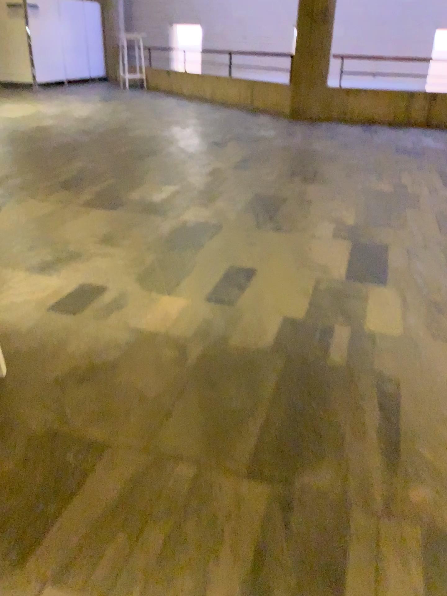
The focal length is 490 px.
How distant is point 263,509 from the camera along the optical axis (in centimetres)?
123

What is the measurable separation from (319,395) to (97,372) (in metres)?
0.76

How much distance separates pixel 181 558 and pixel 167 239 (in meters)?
1.98

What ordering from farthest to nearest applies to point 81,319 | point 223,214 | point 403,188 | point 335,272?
point 403,188
point 223,214
point 335,272
point 81,319

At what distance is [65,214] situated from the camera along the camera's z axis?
128 inches

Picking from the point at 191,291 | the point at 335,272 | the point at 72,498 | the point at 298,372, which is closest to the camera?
the point at 72,498

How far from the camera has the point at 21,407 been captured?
154 cm

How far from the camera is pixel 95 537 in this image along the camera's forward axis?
114cm

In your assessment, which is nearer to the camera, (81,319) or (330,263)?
(81,319)

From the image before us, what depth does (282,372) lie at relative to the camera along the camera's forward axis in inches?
69.0

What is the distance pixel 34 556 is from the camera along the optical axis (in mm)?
1105

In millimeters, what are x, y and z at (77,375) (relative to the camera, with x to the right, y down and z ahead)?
(-498, 285, 1688)

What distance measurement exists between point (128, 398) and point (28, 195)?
100 inches

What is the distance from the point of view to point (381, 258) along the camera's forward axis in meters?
2.74

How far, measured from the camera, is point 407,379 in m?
1.75

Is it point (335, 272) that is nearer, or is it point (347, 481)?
point (347, 481)

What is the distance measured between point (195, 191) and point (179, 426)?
2.61 metres

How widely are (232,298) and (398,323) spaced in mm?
722

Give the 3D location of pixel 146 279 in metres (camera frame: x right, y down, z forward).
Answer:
(-0.37, -0.06, 2.38)

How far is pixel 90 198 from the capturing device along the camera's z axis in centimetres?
362

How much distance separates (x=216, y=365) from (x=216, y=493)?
21.9 inches

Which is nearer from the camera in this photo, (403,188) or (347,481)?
(347,481)

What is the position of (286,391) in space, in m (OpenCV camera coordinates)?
(0.21, 0.33, 1.66)
